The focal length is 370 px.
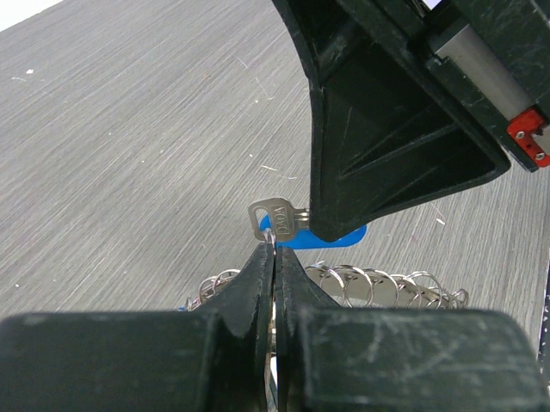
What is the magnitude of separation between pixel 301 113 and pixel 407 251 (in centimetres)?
19.8

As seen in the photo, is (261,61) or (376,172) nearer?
(376,172)

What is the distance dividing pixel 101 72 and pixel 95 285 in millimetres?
288

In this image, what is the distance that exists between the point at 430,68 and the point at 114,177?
13.16 inches

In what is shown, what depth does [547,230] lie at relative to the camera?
340 millimetres

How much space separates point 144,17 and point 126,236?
0.373m

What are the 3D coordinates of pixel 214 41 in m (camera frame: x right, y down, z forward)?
(-0.082, -0.224, 0.507)

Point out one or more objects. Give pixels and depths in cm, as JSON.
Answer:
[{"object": "blue-tagged key", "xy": [280, 219], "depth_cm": 16.9}]

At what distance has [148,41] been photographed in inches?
19.70

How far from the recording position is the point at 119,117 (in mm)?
410

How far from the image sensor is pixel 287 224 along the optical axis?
0.168 m

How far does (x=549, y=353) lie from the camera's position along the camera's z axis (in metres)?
0.272

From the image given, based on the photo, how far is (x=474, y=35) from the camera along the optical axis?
0.079 meters

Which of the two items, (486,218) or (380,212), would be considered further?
(486,218)

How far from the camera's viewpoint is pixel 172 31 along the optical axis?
0.518m

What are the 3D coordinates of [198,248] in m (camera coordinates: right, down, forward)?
(-0.065, 0.036, 0.318)

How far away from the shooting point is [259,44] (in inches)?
19.98

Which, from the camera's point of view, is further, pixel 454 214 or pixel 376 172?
pixel 454 214
